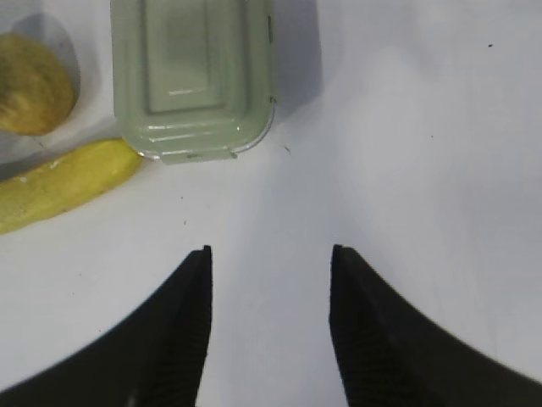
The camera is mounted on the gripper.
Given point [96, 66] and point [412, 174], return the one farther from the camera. Point [96, 66]
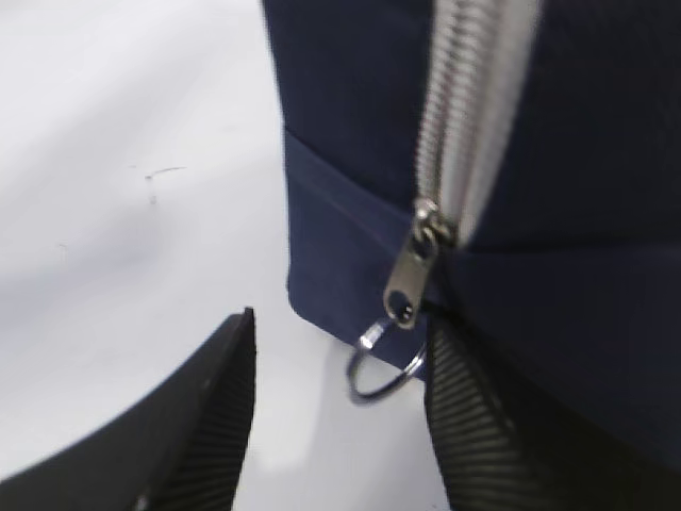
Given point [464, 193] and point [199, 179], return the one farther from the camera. Point [199, 179]
